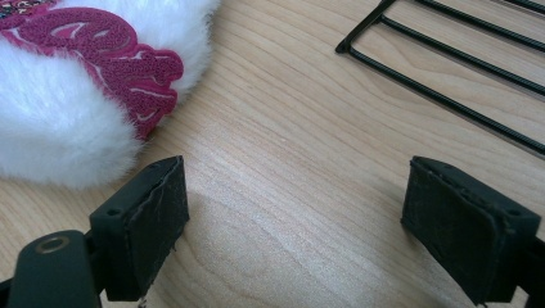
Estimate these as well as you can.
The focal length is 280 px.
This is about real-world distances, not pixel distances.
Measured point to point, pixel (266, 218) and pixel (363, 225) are 35 mm apart.
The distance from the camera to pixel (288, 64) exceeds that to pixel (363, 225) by 39 mm.
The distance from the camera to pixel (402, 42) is 144 mm.
